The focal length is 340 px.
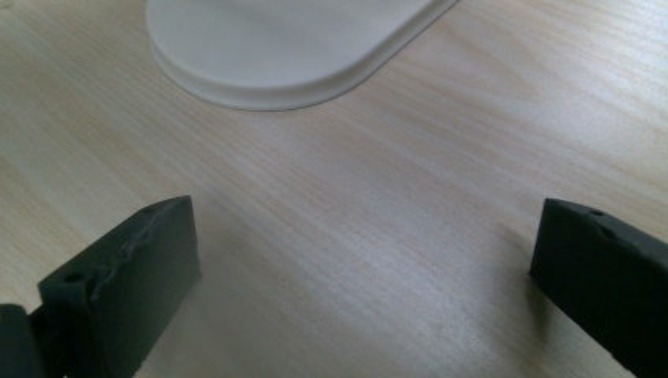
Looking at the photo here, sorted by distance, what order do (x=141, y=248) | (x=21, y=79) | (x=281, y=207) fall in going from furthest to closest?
1. (x=21, y=79)
2. (x=281, y=207)
3. (x=141, y=248)

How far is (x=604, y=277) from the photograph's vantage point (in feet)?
0.22

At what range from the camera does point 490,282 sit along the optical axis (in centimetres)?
9.8

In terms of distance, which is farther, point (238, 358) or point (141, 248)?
point (238, 358)

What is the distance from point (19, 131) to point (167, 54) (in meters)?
0.06

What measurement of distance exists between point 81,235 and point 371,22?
0.12 m

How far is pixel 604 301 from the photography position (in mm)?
68

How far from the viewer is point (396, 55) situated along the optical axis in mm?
137

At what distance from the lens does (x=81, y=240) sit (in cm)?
9.9

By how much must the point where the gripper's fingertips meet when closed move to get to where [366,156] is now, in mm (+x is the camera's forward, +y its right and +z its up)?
(4, 2, 17)

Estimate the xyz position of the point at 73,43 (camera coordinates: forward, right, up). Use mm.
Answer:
(139, -106, 60)

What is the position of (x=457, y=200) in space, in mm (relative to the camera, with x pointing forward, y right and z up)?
(110, 40, -4)

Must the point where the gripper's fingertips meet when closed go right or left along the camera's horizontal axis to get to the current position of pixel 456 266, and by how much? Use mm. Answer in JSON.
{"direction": "right", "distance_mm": 27}

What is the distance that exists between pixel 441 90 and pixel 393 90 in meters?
0.02

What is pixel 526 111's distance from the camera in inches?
4.96

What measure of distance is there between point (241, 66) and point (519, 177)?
10.4cm

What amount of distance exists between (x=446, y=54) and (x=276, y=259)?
0.347 feet

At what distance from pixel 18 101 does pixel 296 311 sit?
0.13 m

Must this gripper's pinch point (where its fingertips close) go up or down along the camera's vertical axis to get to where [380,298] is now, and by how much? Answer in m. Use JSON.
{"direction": "down", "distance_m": 0.024}

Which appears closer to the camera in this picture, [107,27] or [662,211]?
[662,211]

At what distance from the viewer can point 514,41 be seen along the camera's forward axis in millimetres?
142

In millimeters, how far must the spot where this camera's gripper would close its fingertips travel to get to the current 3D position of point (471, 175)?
39

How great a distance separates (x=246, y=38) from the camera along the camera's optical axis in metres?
0.13

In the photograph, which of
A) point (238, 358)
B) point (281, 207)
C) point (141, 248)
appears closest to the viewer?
point (141, 248)

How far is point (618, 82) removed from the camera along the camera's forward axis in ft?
0.43

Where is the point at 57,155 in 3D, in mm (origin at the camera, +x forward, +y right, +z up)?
(112, -91, 11)

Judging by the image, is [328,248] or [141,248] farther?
[328,248]
